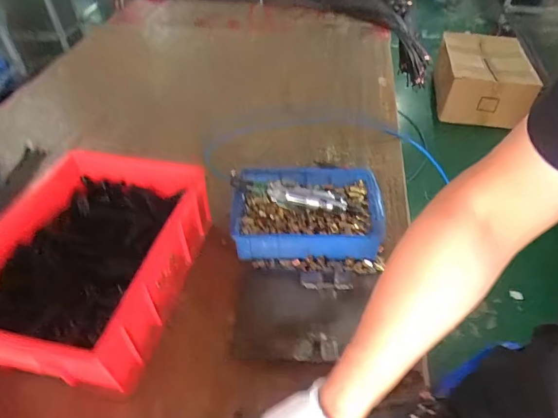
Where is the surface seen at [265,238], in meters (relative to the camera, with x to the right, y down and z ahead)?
(-0.025, 0.057, 0.739)

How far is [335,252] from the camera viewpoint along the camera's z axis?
2.469 ft

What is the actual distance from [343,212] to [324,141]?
286 mm

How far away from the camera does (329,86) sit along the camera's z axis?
151.7 cm

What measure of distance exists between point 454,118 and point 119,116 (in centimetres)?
192.7

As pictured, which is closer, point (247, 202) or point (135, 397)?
point (135, 397)

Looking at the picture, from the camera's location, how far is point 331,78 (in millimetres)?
1501

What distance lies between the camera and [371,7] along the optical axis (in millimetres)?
1953

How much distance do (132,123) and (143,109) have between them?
86 mm

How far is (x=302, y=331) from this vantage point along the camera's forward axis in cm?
67.2

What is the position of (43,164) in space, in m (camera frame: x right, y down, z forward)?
(-0.706, -0.135, 1.172)

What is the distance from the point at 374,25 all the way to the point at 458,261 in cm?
160.2

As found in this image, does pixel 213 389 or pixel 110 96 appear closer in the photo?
pixel 213 389

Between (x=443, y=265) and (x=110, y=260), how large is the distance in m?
0.586

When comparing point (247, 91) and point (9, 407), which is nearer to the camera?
point (9, 407)

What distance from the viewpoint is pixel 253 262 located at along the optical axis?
30.57 inches

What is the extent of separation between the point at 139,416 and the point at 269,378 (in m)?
0.201

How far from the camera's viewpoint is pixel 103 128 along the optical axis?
1602 mm

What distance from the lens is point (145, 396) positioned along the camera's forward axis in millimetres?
594

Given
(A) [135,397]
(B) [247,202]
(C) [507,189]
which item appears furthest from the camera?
(B) [247,202]

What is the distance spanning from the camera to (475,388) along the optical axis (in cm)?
54.8

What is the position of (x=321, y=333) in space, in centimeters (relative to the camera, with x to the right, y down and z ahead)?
(7.3, 21.1, 66.6)

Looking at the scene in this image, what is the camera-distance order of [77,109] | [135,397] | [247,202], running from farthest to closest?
[77,109] → [247,202] → [135,397]
